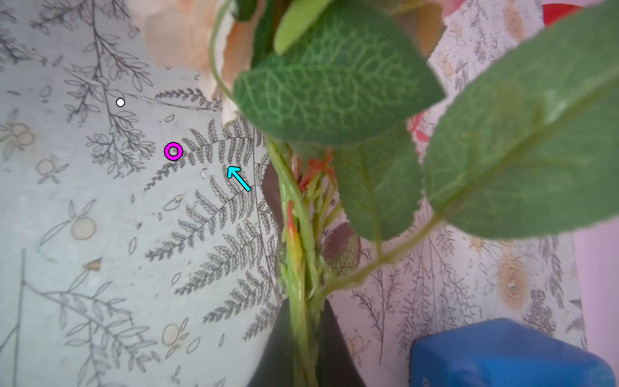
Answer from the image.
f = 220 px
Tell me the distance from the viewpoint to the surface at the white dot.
roughly 103 millimeters
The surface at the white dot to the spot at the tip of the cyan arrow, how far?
roughly 57 millimeters
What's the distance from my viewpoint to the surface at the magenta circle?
roughly 108 millimeters
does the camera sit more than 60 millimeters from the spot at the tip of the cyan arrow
yes
